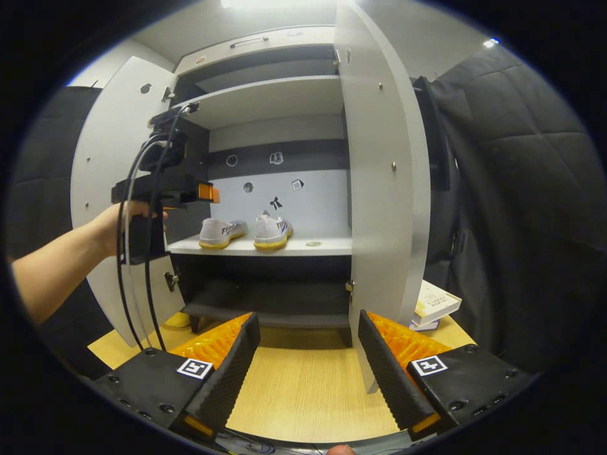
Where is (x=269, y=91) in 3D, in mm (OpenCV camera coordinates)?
(-84, -375, 378)

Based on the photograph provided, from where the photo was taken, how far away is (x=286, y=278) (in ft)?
2.298

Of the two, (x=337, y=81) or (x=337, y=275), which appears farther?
(x=337, y=275)

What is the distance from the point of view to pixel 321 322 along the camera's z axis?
0.460 m

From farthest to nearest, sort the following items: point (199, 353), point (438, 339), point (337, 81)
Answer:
point (438, 339)
point (337, 81)
point (199, 353)

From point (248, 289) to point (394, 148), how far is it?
0.649 metres

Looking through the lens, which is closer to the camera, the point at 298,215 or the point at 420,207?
the point at 420,207

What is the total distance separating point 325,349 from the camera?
49.1cm

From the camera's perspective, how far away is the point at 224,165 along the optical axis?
1.970 feet

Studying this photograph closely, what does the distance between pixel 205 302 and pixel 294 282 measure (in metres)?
0.319

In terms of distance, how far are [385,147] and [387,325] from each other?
0.172 metres

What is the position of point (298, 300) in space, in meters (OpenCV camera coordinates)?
(-0.015, 0.249, 0.569)

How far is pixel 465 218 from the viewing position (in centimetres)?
75.3

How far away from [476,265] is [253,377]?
40.49 inches

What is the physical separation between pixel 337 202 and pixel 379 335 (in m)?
0.531

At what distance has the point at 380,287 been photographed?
0.675ft

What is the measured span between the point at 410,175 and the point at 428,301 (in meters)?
0.577

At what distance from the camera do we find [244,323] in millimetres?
123

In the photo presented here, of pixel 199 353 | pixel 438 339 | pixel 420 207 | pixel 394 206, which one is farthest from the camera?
pixel 438 339

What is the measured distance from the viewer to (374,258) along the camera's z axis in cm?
23.6

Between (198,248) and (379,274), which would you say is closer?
(379,274)

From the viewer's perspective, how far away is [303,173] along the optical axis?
0.589m

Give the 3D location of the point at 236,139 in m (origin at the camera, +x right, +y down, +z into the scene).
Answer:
(-0.222, -0.327, 0.578)
